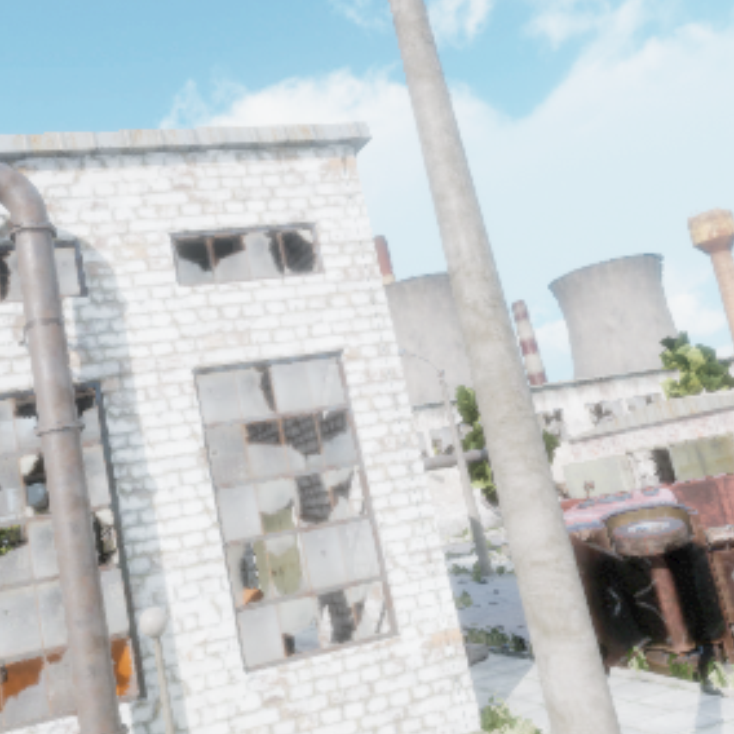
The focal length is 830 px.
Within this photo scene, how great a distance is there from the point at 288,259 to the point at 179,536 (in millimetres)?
8180

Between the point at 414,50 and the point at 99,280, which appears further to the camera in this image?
the point at 99,280

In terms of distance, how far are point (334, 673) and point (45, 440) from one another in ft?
20.4

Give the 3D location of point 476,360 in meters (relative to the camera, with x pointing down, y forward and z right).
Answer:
(-0.06, 6.18, 0.74)

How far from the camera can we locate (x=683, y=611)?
16.7m

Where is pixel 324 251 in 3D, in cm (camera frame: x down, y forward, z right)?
(-220, 1569, -90)

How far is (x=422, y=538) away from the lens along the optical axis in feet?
49.9

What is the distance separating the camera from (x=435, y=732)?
14.5 metres

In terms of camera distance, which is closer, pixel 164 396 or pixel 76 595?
pixel 76 595

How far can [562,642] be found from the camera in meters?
5.81

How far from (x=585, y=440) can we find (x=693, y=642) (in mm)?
23809

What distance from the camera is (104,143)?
1406cm

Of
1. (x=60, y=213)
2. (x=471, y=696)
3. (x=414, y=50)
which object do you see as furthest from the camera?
(x=471, y=696)

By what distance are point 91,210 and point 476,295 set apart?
389 inches

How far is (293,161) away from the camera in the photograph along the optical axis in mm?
15846

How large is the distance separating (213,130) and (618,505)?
1140cm

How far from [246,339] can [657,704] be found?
9.27m

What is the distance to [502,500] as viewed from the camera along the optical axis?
609cm

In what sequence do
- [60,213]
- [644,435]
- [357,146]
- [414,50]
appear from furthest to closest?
[644,435]
[357,146]
[60,213]
[414,50]

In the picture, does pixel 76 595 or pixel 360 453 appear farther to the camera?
pixel 360 453

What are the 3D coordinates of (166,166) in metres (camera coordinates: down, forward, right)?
(-3.70, 14.74, -3.74)

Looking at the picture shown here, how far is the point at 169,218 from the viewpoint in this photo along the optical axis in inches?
573

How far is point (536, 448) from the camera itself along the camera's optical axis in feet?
19.8
